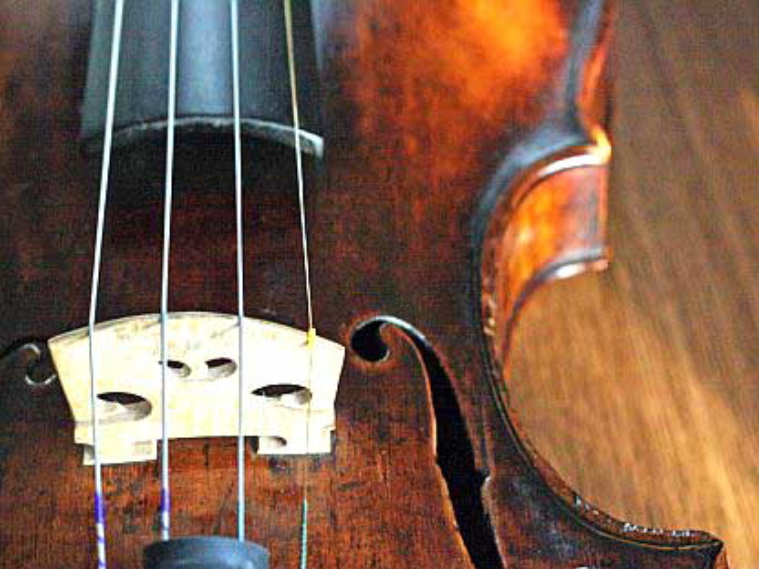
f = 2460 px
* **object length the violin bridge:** 4.2 cm
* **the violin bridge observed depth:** 37.5 cm
